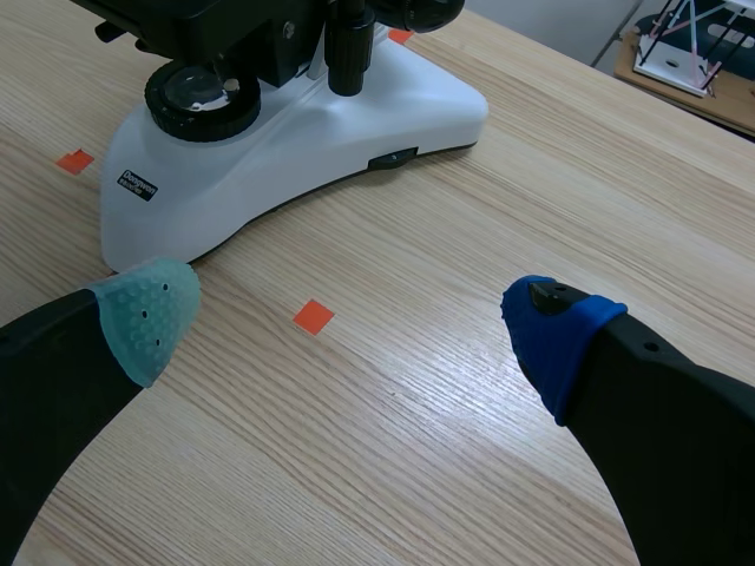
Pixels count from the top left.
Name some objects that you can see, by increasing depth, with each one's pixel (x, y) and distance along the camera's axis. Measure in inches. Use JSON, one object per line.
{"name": "white microscope", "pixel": [257, 106], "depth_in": 10.7}
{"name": "orange square sticker", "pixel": [313, 317], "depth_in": 11.8}
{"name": "orange square sticker", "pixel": [74, 163], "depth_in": 13.1}
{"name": "orange square sticker", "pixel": [398, 35], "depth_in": 18.1}
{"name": "white metal stand", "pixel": [678, 68], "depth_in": 40.6}

